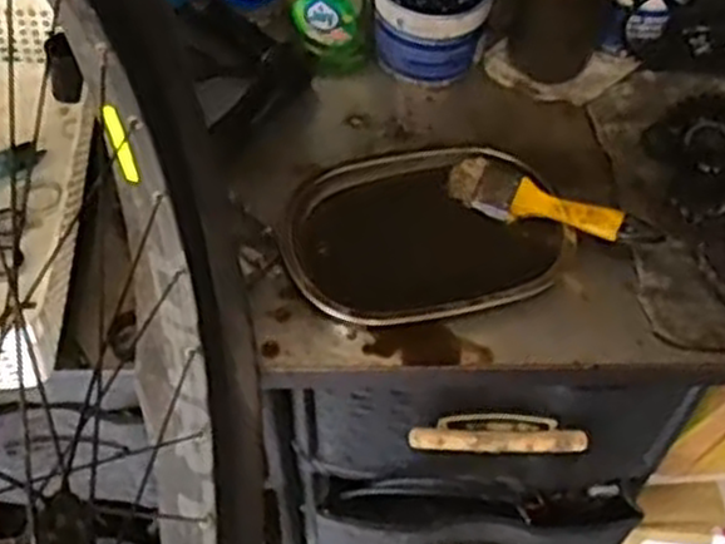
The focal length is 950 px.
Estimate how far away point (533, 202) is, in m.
0.73
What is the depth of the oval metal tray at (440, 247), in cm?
73.0
